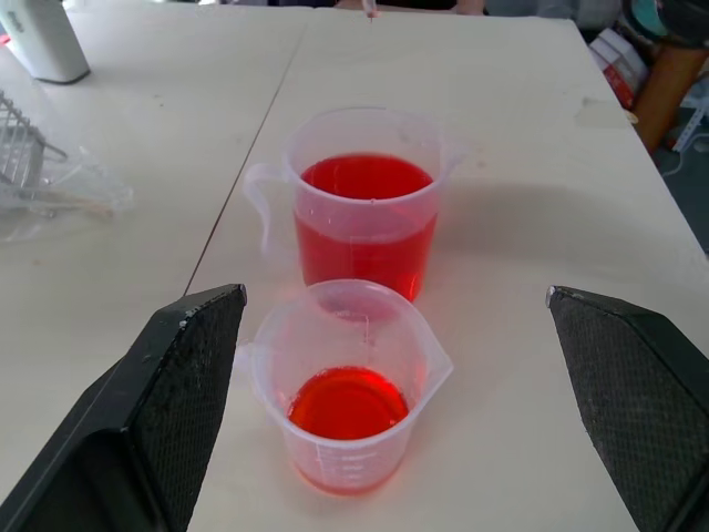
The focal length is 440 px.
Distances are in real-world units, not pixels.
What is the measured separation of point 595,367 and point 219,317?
7.2 centimetres

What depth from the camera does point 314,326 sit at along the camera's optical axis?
8.68 inches

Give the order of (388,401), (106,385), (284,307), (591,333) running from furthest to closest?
(388,401) > (284,307) > (591,333) > (106,385)

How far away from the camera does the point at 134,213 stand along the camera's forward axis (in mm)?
352

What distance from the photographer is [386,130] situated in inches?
10.90

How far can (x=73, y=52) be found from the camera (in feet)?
1.59

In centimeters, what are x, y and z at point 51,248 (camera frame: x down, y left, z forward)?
(-1.6, 23.0, 32.7)

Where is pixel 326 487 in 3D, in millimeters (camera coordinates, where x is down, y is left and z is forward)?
(110, 15, 219)

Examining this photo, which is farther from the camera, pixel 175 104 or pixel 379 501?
pixel 175 104

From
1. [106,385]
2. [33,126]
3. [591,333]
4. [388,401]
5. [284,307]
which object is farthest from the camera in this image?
[33,126]

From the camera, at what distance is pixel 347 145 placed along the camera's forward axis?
28.1 centimetres

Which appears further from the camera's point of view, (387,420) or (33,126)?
(33,126)

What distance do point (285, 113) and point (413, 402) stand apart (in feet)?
1.12

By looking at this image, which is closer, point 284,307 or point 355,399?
point 284,307

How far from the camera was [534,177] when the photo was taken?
39.1 centimetres

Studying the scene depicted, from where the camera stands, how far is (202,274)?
1.024ft

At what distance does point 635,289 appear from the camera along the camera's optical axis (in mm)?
309

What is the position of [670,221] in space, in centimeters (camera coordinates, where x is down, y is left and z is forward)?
(-4.1, -26.1, 35.8)

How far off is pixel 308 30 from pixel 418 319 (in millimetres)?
549

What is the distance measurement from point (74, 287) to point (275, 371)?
188 millimetres

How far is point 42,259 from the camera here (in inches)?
12.57

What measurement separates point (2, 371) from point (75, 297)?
6.1 cm

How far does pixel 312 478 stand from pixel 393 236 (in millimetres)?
132
